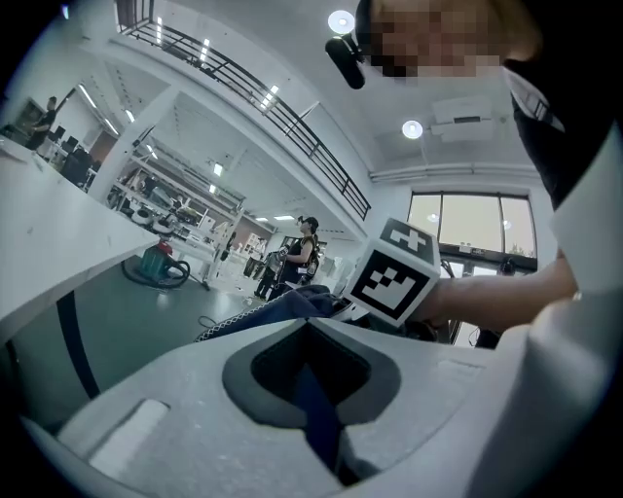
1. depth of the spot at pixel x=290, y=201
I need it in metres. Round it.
~4.36 m.
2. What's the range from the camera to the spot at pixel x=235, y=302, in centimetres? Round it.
~198 cm.
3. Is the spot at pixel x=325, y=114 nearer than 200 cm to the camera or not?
No.
